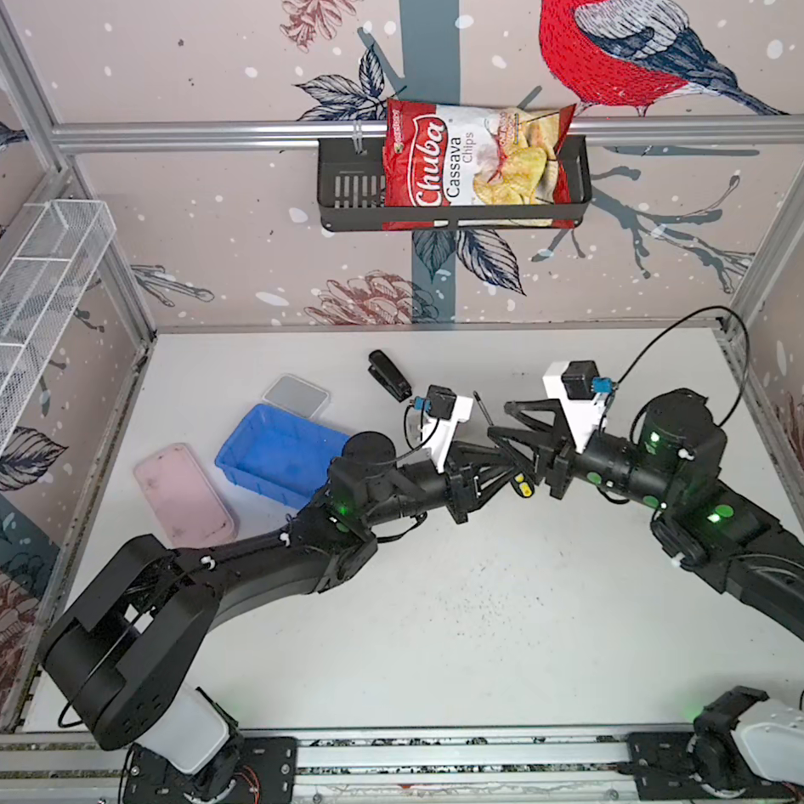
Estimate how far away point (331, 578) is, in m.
0.64
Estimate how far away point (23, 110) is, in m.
0.89
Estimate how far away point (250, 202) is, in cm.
106.3
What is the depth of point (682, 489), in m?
0.56
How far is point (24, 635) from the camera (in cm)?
89.4
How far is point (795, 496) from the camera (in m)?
1.02
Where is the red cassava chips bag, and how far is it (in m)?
(434, 154), 0.890 m
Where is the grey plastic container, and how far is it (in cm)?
(295, 393), 111.2 cm
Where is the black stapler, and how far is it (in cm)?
(397, 386), 110.7 cm
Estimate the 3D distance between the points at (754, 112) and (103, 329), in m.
1.16
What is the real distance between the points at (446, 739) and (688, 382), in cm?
76.8
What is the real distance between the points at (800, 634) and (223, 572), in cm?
47.8
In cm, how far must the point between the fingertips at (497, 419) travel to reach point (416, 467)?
10.8
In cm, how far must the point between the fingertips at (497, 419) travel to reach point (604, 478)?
13.7
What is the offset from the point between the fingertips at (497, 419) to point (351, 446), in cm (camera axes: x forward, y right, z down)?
-6.7, -16.2, 2.4
